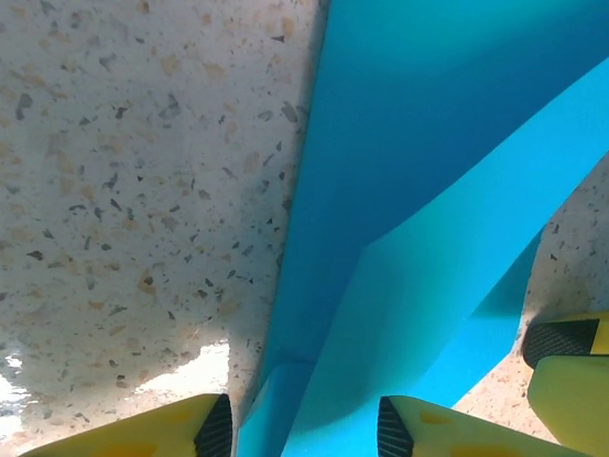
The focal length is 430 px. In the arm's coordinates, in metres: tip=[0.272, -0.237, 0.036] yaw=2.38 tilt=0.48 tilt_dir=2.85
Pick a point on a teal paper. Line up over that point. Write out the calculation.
Teal paper: at (460, 118)
Going straight down, the gripper lands at: (268, 367)
Gap right in the picture ≈ 0.048 m
Gap up in the picture ≈ 0.064 m
Picture right, in the arm's axes = (cos(yaw), sin(yaw)) = (cos(2.38), sin(2.38)) = (-0.724, 0.690)
Picture up, in the arm's axes = (-sin(yaw), cos(yaw)) = (-0.690, -0.724)
Move = gap right · picture right + gap up · picture up = 0.048 · (-0.724, 0.690) + 0.064 · (-0.690, -0.724) = (-0.079, -0.013) m
Goal = tip + move = (0.272, -0.237) + (-0.079, -0.013) = (0.193, -0.250) m
Distance to move = √((-0.079)² + (-0.013)²) = 0.080 m
Lined up already (within 0.02 m)? 0.080 ≥ 0.02, so no
